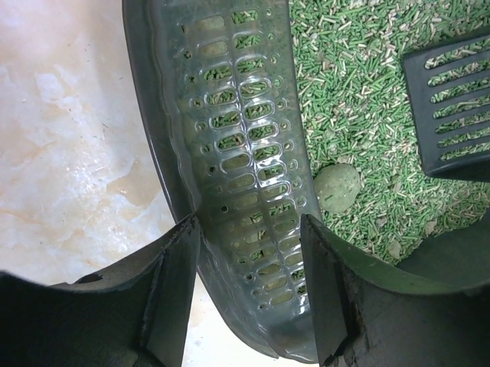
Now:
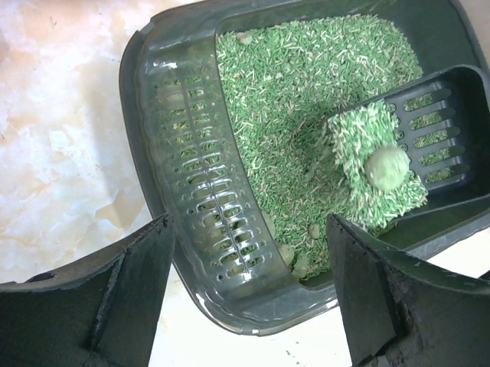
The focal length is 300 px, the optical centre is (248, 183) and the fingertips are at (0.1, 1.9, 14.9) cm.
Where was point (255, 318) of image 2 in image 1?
[301, 358]
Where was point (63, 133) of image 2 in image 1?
[55, 77]
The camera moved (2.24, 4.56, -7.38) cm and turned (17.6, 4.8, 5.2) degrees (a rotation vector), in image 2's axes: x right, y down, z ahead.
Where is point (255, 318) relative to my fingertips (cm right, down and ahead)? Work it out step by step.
Same point in image 1: (301, 358)
Lens distortion: small
Corrected for the turn = (301, 358) rotated by (-17.6, -4.8, -5.2) degrees = (311, 503)
Shift in y = 503 - 318 = 185 px
Pixels from centre = 503 - 183 = 320 px
Depth = (focal length * move down - pixels from centre * move ahead) / shift = (300 * 4.56 - 320 * (-7.38)) / 185 = (1368 - (-2361.6)) / 185 = 3729.6 / 185 = 20.2 cm
Right of the camera = (x - centre x) * depth / focal length = (255 - 248) * 20.2 / 300 = 0.5 cm
Down from the camera = (y - centre y) * depth / focal length = (318 - 183) * 20.2 / 300 = 9.1 cm
From the fingertips = (right, down, depth) - fingertips = (0.5, 9.1, 20.2) - (0.1, 1.9, 14.9) = (0.4, 7.2, 5.3) cm
Is that point where the fingertips would close? no
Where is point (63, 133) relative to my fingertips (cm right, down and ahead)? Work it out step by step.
Same point in image 1: (55, 77)
Lens distortion: small
Corrected for the turn = (55, 77) rotated by (-17.6, -4.8, -5.2) degrees = (24, 189)
Shift in y = 189 - 133 = 56 px
Pixels from centre = 189 - 183 = 6 px
Depth = (focal length * move down - pixels from centre * move ahead) / shift = (300 * 4.56 - 6 * (-7.38)) / 56 = (1368 - (-44.28)) / 56 = 1412.28 / 56 = 25.2 cm
Right of the camera: about -15.7 cm
Down from the camera: about -4.3 cm
From the fingertips = (right, down, depth) - fingertips = (-15.7, -4.3, 25.2) - (0.1, 1.9, 14.9) = (-15.8, -6.2, 10.3) cm
Is that point where the fingertips would close? no
